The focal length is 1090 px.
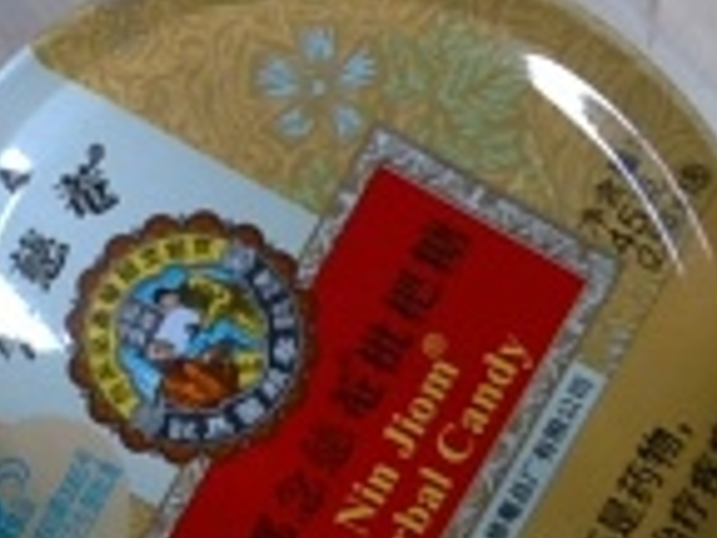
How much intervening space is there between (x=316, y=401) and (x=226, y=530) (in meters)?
0.01

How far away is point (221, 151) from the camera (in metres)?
0.07

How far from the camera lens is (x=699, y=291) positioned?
0.251ft

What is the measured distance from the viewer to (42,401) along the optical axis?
0.07m

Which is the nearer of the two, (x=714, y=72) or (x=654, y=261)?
(x=654, y=261)

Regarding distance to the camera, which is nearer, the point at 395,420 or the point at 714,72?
the point at 395,420

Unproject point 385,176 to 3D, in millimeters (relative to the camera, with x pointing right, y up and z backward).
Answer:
(2, 6, -72)

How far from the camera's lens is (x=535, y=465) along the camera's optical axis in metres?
0.08

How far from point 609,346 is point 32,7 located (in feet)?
0.44

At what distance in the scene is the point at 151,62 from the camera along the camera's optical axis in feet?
0.23

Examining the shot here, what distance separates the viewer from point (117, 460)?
73 mm

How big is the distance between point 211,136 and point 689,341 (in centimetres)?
3.5

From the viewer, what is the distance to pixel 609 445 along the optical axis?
77mm

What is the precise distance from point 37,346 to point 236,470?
0.02 m

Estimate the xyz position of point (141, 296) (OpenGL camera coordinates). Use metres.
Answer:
(-0.015, -0.002, -0.072)

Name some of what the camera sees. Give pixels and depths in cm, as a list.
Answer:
- round gold candy tin (326,361): 7.3 cm

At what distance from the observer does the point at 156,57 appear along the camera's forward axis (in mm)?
70
